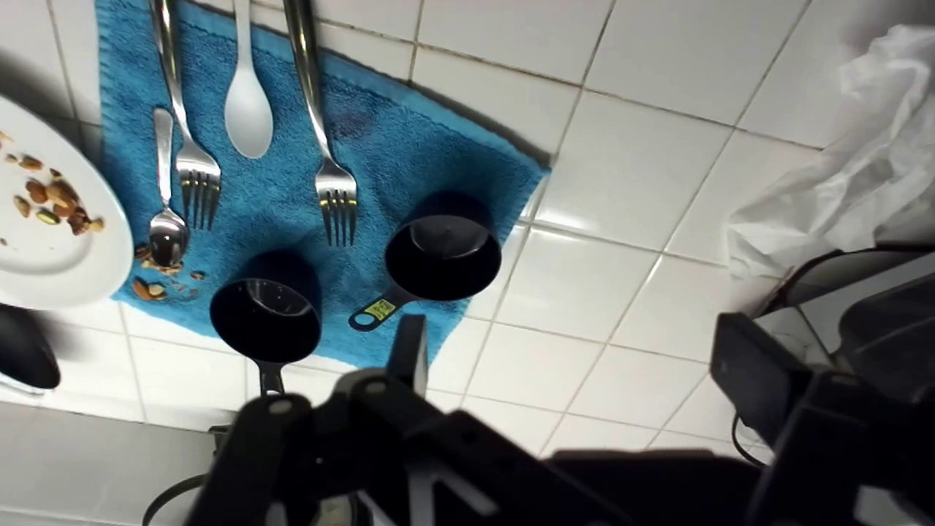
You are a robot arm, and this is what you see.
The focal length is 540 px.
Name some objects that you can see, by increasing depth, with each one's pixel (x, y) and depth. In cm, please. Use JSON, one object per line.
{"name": "white plastic spoon", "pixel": [248, 115], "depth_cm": 35.1}
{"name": "white plastic bag", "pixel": [876, 183], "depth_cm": 35.9}
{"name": "blue towel", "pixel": [401, 147], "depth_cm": 37.4}
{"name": "silver fork", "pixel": [199, 173], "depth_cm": 37.7}
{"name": "nut", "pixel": [36, 189], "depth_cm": 37.7}
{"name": "nut", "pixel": [60, 193], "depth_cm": 37.8}
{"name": "silver fork", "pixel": [336, 188], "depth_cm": 38.6}
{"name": "silver spoon", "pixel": [169, 235], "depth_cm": 41.1}
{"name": "black measuring cup", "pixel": [448, 248], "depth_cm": 42.5}
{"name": "white plate", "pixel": [43, 267], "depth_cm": 43.0}
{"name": "black measuring cup", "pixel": [269, 313], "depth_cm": 46.9}

